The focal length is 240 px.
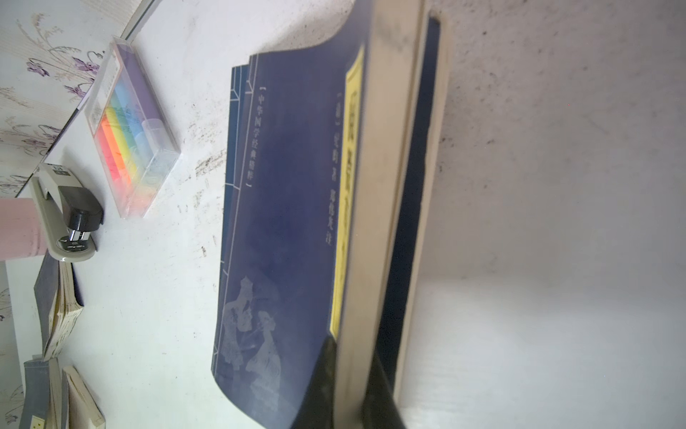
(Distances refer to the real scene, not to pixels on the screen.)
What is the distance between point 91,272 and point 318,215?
370mm

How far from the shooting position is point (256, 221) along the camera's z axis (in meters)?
0.13

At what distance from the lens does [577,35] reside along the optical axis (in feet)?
0.28

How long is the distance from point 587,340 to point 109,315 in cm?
41.6

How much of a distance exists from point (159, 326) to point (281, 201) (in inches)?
8.36

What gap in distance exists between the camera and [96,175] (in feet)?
0.97

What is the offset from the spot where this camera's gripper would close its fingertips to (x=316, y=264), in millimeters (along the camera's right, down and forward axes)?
(-12, -30, 11)

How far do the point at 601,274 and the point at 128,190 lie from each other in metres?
0.33

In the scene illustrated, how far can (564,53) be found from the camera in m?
0.09

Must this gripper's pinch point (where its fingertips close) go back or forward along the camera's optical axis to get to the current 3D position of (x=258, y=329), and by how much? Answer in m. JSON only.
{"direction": "forward", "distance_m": 0.033}

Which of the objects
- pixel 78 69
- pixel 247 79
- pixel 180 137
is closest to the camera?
pixel 247 79

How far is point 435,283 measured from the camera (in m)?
0.11

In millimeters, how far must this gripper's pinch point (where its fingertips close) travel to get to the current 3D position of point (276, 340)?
43

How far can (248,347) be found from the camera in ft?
0.43

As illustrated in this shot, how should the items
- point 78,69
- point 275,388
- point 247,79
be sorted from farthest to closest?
point 78,69, point 247,79, point 275,388

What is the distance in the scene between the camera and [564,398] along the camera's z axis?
9.4cm

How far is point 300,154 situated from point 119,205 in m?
0.23

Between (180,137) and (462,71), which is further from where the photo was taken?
(180,137)

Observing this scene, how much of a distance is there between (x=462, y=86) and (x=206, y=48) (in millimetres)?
185

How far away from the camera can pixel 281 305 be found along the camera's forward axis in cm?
11.9

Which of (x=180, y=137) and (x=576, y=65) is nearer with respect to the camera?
(x=576, y=65)

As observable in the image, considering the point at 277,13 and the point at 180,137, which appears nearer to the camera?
the point at 277,13

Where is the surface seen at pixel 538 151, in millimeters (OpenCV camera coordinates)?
(76, -22, 94)

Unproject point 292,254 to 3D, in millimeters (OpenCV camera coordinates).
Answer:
(-24, 18, 116)

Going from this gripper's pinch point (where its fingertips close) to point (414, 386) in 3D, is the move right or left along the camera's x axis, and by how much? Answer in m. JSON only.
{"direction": "right", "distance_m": 0.036}

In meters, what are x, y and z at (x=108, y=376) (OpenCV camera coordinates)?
(-0.285, 0.185, 0.291)

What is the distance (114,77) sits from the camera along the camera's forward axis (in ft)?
0.74
